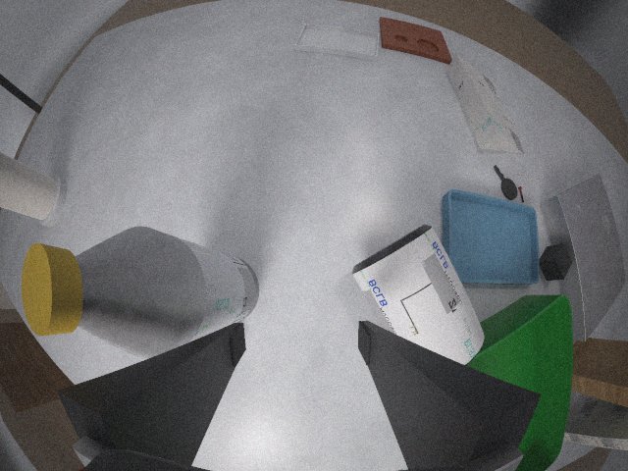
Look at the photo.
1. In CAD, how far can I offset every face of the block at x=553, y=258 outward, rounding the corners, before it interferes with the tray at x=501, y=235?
14 mm
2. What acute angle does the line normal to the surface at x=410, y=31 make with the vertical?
0 degrees
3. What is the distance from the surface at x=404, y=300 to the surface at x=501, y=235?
174 mm
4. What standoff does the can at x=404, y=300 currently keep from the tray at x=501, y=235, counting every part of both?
14 mm
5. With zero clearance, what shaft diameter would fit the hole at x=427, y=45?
37 mm
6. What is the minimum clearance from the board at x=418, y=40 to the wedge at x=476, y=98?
19 mm
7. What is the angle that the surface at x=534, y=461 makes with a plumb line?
0 degrees
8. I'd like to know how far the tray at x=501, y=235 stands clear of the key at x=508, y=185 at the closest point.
9 mm
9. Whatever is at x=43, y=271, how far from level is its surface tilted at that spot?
0 degrees
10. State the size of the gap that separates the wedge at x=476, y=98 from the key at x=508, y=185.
24 mm
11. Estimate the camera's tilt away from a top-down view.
11 degrees
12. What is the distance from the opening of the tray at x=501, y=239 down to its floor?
12 mm
